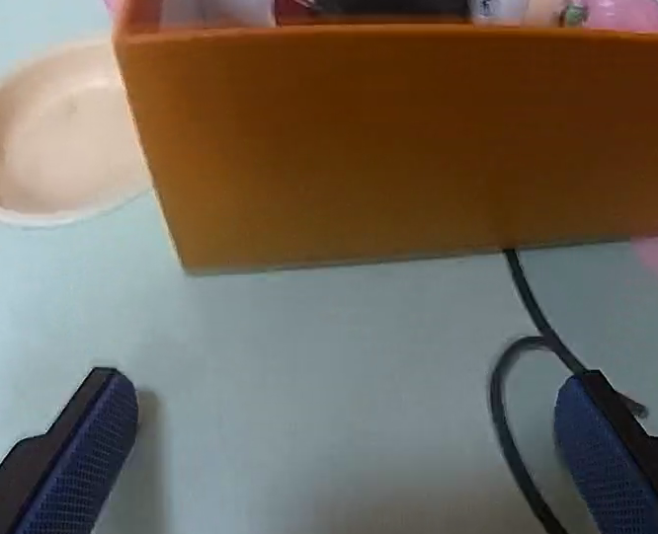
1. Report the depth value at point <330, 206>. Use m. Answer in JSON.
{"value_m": 0.120}
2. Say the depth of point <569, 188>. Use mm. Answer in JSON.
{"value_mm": 121}
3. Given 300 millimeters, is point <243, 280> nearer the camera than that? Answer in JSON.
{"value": true}
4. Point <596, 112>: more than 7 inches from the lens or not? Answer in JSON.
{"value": false}
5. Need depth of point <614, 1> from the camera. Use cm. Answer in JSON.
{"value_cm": 18.7}
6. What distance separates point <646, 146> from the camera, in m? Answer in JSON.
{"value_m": 0.111}
